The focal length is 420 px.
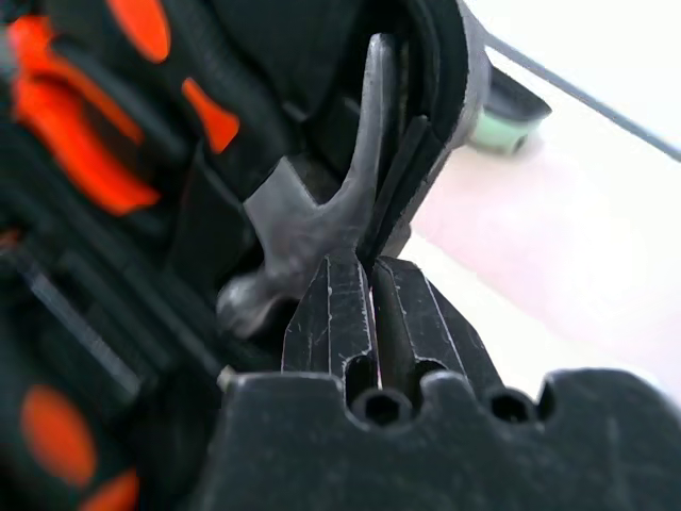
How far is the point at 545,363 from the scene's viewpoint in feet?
0.827

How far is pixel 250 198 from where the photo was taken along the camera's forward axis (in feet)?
0.466

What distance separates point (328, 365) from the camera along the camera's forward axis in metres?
0.066

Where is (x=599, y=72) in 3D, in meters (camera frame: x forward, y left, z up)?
(0.628, -0.391, 0.269)

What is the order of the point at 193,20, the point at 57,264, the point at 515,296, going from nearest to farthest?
the point at 193,20 < the point at 57,264 < the point at 515,296

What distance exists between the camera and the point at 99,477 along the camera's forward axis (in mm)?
126

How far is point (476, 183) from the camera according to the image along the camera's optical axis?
14.87 inches

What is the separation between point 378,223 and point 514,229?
26.8 centimetres

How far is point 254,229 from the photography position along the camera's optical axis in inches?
5.73

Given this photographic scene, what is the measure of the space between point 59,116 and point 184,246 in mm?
77

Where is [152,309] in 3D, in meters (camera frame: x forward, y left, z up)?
(0.165, 0.072, -0.022)

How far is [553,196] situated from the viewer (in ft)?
1.339

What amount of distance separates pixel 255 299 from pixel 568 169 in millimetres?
428

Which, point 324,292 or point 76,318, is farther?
point 76,318

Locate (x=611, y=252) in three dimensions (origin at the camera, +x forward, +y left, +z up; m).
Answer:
(0.368, -0.240, 0.000)

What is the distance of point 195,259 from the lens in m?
0.167

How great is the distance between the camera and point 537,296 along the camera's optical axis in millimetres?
293

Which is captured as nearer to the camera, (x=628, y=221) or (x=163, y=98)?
(x=163, y=98)

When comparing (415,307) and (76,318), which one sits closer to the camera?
(415,307)

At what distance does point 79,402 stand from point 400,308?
12.1 centimetres

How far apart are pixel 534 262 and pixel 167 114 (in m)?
0.276

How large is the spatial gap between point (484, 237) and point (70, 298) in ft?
0.887

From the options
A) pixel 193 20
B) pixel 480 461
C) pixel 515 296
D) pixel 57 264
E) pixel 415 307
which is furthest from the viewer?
pixel 515 296
